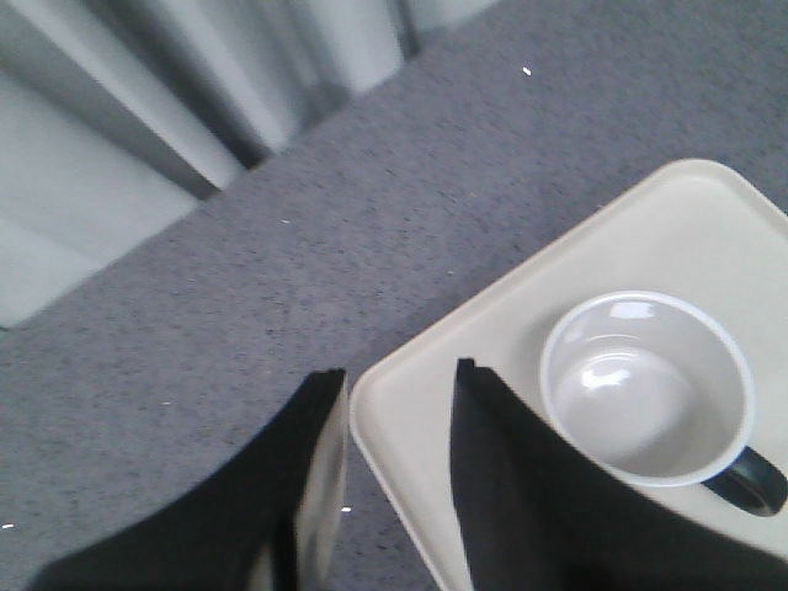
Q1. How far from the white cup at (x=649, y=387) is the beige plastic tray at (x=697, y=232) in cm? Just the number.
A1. 10.8

